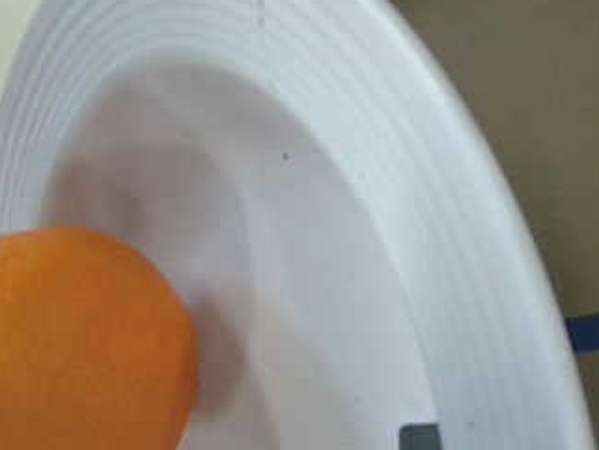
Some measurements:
- Is the gap between the camera and the spot at 530,256 smaller than 55 mm? (yes/no)
- No.
- What's the depth to the spot at 400,335? (in millimetres) Tell me briefly.
- Approximately 169 mm.
- How far does the spot at 355,174 lie from the point of view of this shot? (in millimetres) Answer in a sentence.
- The camera is 144 mm from the spot at 355,174.
- In this photo, does the spot at 202,376 lie less than 330 mm from the point the shot was taken from? (yes/no)
- Yes.
